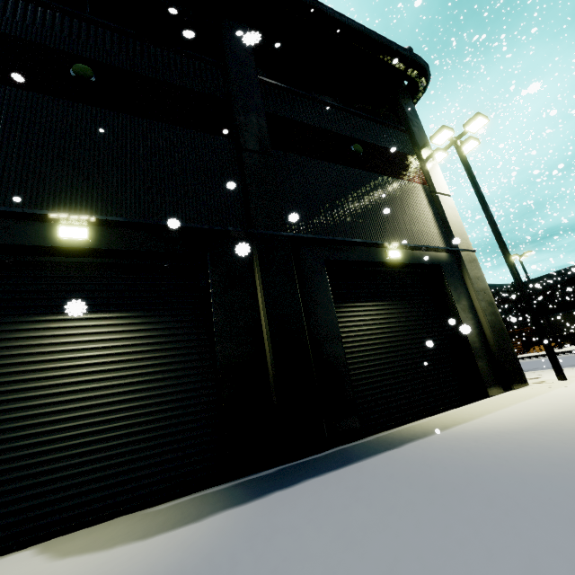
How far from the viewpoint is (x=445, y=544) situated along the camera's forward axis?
2254 millimetres

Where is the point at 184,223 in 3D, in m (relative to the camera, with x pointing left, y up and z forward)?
(2.17, 1.35, 6.06)

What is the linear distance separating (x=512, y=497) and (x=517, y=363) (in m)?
8.73

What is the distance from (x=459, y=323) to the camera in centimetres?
945

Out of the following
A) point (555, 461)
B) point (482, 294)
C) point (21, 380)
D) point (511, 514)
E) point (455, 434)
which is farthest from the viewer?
point (482, 294)

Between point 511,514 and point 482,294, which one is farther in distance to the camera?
point 482,294

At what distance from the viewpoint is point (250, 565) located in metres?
2.44

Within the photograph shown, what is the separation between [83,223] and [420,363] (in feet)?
29.5

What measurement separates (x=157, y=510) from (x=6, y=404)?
2.80m

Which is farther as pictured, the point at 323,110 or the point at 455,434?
the point at 323,110

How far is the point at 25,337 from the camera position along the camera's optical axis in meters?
4.75

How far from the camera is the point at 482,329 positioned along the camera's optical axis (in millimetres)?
9766

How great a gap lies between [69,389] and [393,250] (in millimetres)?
8505

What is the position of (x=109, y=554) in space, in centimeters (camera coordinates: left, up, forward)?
(190, -285, 306)

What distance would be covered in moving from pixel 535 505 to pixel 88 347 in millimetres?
6309

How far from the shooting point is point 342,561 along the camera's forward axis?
227 cm

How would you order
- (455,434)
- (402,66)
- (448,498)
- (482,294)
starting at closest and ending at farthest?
(448,498)
(455,434)
(482,294)
(402,66)

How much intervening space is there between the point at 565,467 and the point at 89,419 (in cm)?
651

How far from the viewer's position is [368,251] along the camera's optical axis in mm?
8656

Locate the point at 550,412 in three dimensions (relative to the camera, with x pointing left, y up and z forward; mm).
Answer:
(-5092, -2428, 5570)

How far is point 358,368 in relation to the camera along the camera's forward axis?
7.39 metres

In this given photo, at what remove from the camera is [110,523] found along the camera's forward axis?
3936 mm

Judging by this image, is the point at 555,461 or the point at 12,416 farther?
the point at 12,416
